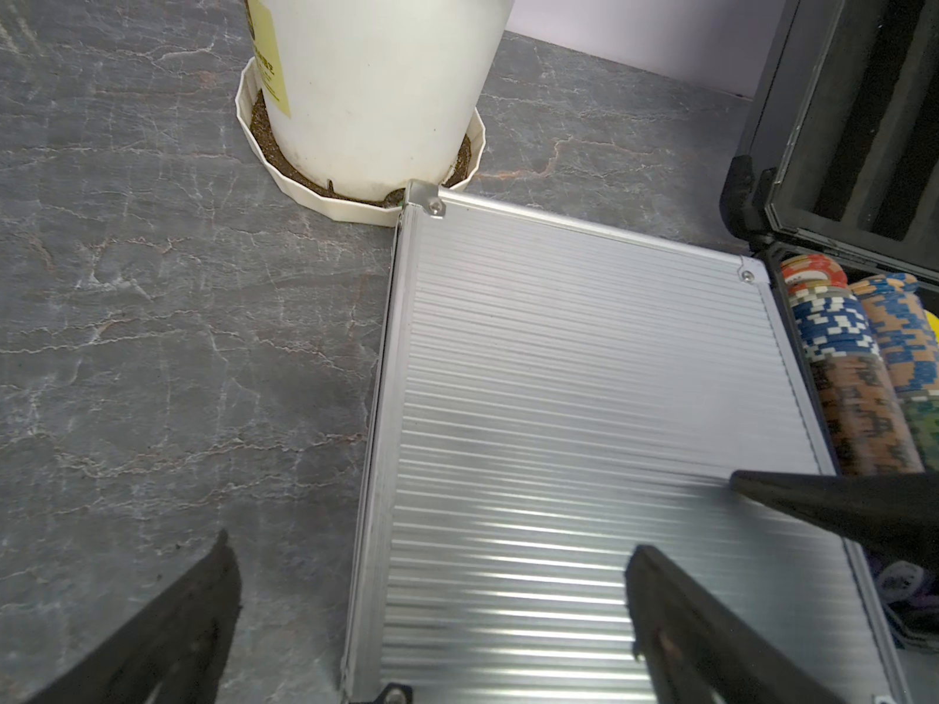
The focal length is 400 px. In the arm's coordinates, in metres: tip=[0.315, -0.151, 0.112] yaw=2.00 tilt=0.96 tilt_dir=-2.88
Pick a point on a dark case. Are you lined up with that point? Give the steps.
Dark case: pixel (855, 169)
Going straight down, the gripper lands at: (398, 568)
Offset right in the image ≈ 0.303 m
Offset up in the image ≈ 0.220 m
Image right, in the arm's axes = (cos(yaw), sin(yaw)) = (cos(2.00), sin(2.00)) = (-0.416, 0.909)
Image up, in the arm's axes = (-sin(yaw), cos(yaw)) = (-0.909, -0.416)
Move = offset right × image right + offset up × image up = 0.303 × (-0.416, 0.909) + 0.220 × (-0.909, -0.416) = (-0.326, 0.184) m
New position = tip + move = (0.315, -0.151) + (-0.326, 0.184) = (-0.011, 0.033) m
Distance to move = √((-0.326)² + 0.184²) = 0.374 m
Lined up (within 0.02 m)? 0.374 ≥ 0.02, so no
